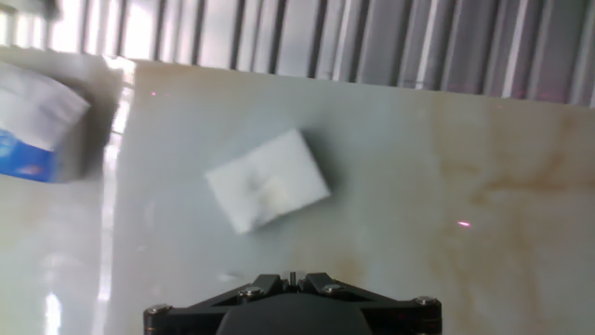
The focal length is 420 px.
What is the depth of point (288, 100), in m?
0.416
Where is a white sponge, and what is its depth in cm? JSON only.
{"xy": [270, 182], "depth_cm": 39.8}
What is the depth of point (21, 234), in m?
0.463
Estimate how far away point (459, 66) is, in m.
0.398
